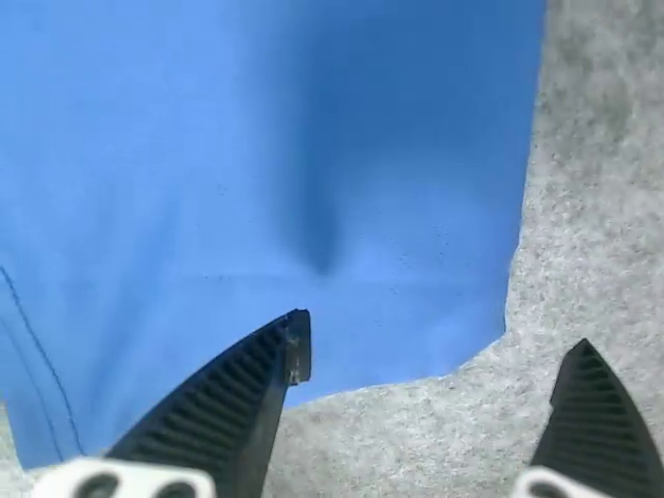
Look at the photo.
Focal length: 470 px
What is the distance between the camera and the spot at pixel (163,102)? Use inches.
5.1 in
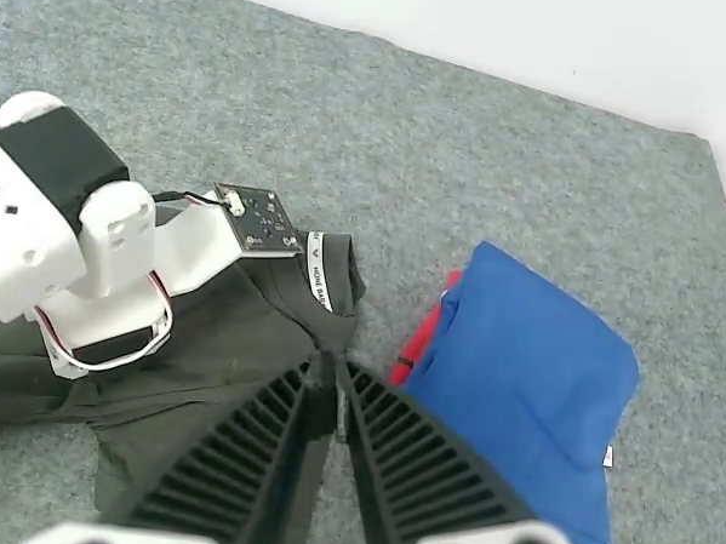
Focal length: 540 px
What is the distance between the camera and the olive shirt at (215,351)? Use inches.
13.4 in
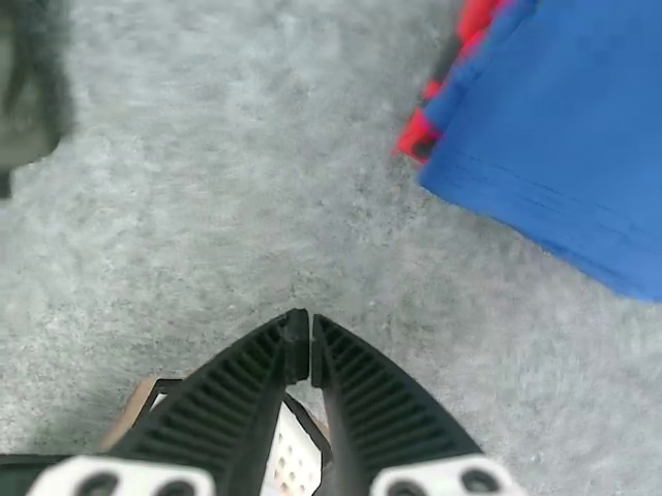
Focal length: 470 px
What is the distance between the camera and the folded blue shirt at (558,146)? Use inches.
6.7 in
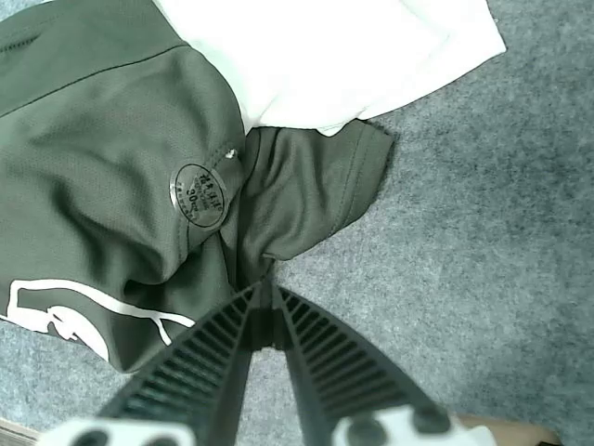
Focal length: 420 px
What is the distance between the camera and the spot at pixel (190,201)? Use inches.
7.9 in
